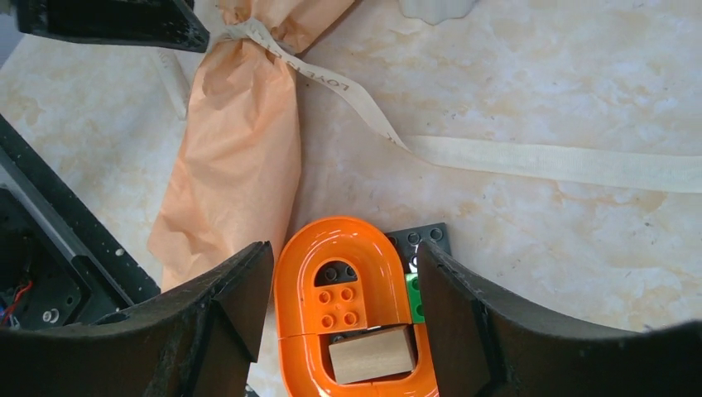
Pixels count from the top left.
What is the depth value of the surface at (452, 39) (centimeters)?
Roughly 28.9 cm

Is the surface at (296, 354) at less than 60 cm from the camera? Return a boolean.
True

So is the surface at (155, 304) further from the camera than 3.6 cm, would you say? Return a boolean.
True

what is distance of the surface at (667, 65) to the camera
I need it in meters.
Roughly 0.239 m

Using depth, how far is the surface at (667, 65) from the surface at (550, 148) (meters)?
Roughly 0.092 m

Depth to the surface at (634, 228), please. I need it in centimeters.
Roughly 22.6 cm

